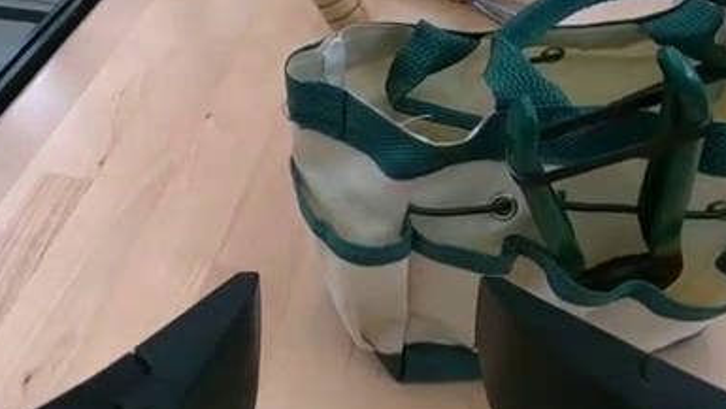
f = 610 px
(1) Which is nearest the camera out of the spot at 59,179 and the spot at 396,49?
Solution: spot at 396,49
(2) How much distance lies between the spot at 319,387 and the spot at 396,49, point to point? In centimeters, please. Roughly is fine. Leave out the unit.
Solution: 16
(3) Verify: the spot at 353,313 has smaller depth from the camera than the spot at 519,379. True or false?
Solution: false
